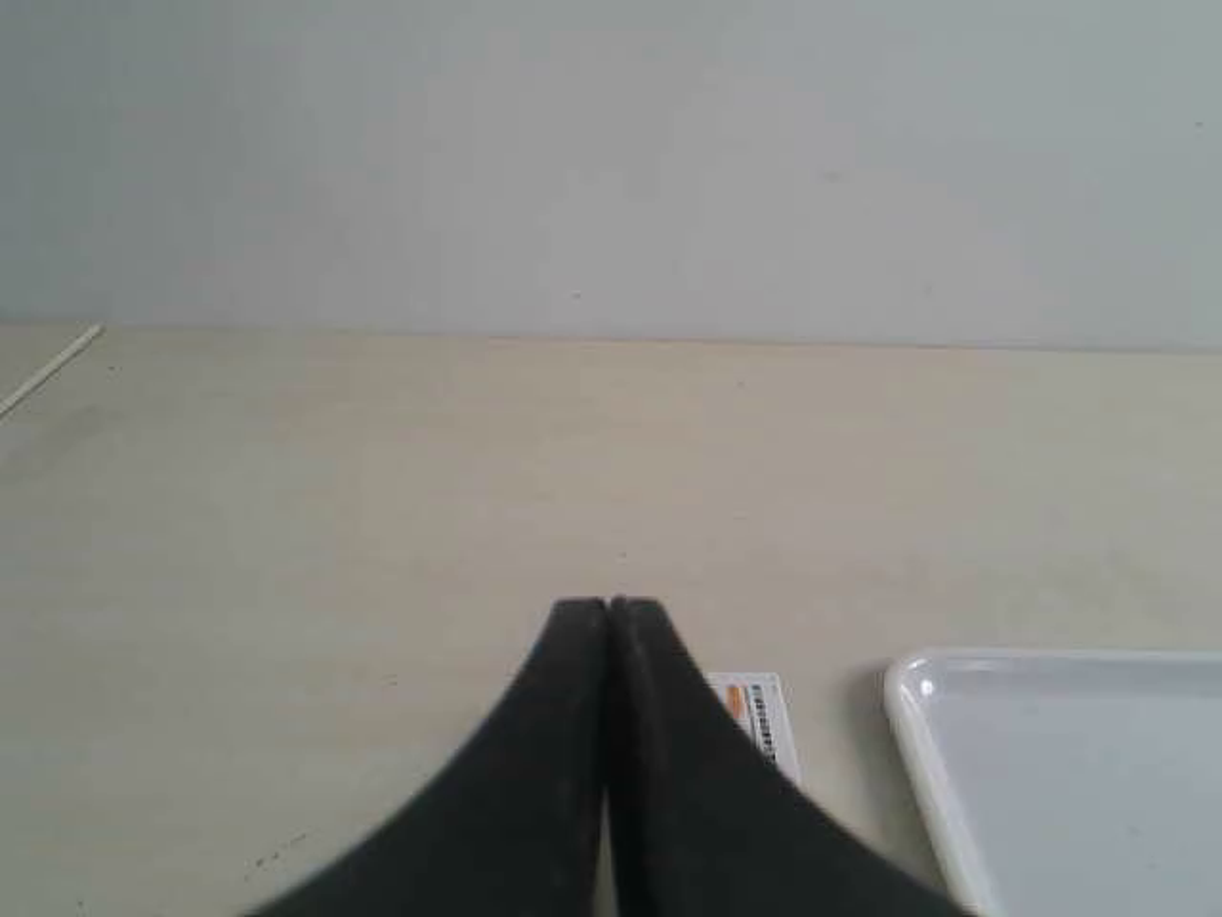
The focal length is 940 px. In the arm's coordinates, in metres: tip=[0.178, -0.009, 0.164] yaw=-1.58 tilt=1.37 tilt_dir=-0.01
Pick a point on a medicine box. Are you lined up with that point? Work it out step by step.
Medicine box: at (762, 715)
Where the gripper would land if lowered straight down: below the picture
Offset right in the picture ≈ 0.063 m
Offset up in the picture ≈ 0.173 m
Picture right, in the arm's axes = (cos(yaw), sin(yaw)) = (cos(-1.58), sin(-1.58)) = (-0.009, -1.000)
Picture up, in the arm's axes = (-sin(yaw), cos(yaw)) = (1.000, -0.009)
Move = offset right · picture right + offset up · picture up = 0.063 · (-0.009, -1.000) + 0.173 · (1.000, -0.009) = (0.172, -0.065) m
Target = tip + move = (0.178, -0.009) + (0.172, -0.065) = (0.350, -0.074) m
Distance to move = √(0.172² + (-0.065)²) = 0.184 m
Lined up (within 0.02 m)? 0.184 ≥ 0.02, so no
